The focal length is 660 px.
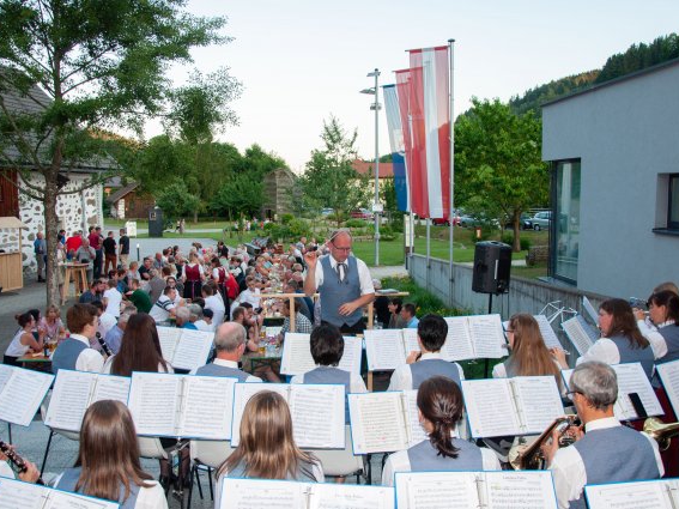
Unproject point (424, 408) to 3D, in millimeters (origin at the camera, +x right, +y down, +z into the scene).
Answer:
(463, 842, 3606)

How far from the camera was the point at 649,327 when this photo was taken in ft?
22.0

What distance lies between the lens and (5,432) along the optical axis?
313 inches

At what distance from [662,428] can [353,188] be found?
3885cm

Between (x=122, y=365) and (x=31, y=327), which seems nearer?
(x=122, y=365)

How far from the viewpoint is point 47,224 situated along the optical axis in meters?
12.7

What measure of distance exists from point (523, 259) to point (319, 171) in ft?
52.4

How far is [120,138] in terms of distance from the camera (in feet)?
42.9

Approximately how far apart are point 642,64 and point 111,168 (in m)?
58.9

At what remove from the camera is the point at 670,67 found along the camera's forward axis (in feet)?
38.2

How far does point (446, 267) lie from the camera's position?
57.7ft

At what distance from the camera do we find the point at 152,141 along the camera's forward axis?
12.7 m

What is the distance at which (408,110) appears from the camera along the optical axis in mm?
15468

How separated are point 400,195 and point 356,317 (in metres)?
8.95

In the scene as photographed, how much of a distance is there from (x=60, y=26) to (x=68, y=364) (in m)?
7.86

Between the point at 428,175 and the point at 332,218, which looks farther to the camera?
the point at 332,218

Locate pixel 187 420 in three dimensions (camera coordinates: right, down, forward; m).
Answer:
(-1.13, 1.23, 4.87)

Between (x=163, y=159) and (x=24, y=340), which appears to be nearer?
(x=24, y=340)

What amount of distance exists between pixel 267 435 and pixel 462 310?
38.8 ft

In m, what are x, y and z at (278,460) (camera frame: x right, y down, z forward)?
(-0.33, 1.10, 3.53)

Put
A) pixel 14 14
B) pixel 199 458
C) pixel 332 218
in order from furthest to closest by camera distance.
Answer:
pixel 332 218
pixel 14 14
pixel 199 458

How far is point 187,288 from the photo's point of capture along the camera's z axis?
1578 centimetres

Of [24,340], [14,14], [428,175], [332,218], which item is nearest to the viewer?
[24,340]
